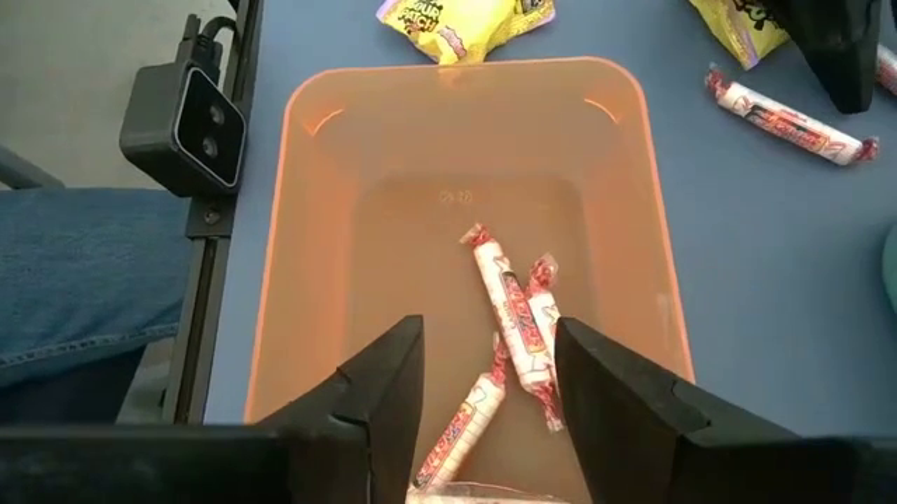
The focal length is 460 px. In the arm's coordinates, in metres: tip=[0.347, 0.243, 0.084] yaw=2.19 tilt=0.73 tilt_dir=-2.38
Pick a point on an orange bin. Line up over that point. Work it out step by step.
Orange bin: pixel (617, 184)
Going straight down, the gripper lands at: (505, 368)
Offset right in the image ≈ 0.047 m
Offset up in the image ≈ 0.066 m
Image right, in the arm's axes = (cos(yaw), sin(yaw)) = (cos(2.19), sin(2.19)) = (-0.580, 0.814)
Image up, in the arm's axes = (-sin(yaw), cos(yaw)) = (-0.814, -0.580)
Move = offset right × image right + offset up × image up = 0.047 × (-0.580, 0.814) + 0.066 × (-0.814, -0.580) = (-0.081, 0.000) m
New position = tip + move = (0.347, 0.243) + (-0.081, 0.000) = (0.266, 0.243) m
Distance to move = √((-0.081)² + 0.000²) = 0.081 m
Lined up before the move (within 0.02 m)? 0.081 ≥ 0.02, so no
